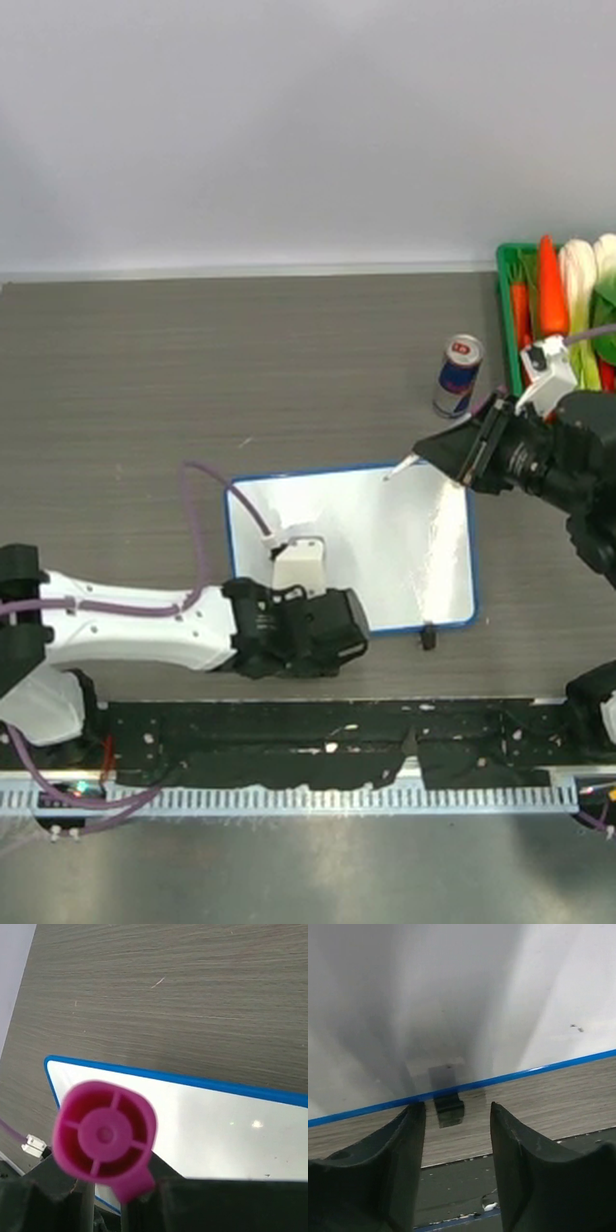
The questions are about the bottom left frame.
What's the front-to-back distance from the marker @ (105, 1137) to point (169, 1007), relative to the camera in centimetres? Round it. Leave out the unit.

38

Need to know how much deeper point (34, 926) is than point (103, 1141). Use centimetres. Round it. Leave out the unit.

71

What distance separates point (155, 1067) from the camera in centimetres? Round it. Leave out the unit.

44

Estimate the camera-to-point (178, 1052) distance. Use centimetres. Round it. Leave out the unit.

42

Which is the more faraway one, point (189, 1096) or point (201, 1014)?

point (201, 1014)

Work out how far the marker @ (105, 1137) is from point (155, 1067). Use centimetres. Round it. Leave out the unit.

38

